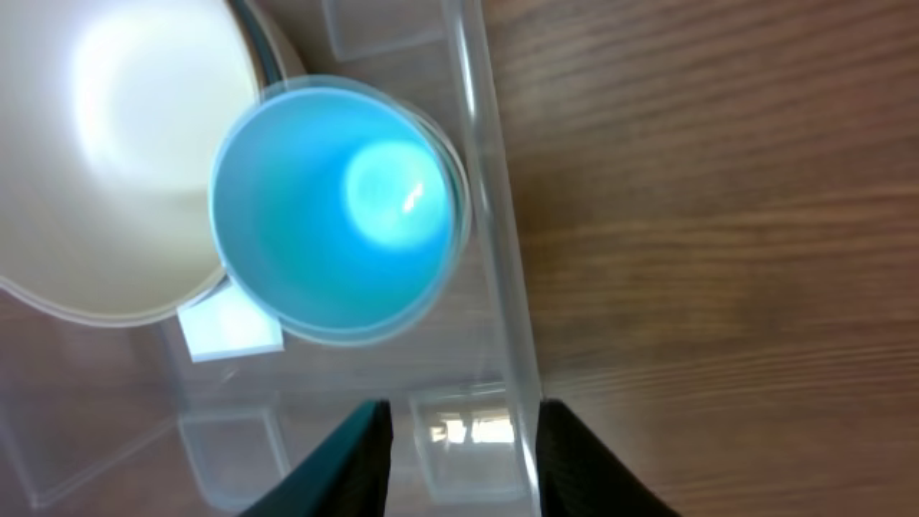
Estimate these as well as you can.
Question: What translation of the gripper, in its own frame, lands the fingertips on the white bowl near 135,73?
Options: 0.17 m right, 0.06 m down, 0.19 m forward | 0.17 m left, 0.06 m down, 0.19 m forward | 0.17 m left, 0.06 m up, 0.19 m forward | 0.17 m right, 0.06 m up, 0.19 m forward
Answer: 0.17 m left, 0.06 m up, 0.19 m forward

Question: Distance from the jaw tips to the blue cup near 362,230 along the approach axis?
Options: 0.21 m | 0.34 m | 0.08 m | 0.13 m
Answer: 0.13 m

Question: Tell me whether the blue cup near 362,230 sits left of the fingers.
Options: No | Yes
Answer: Yes

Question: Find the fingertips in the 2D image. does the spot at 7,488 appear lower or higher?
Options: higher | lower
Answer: lower

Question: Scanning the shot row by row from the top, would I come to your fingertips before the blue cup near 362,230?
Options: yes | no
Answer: no

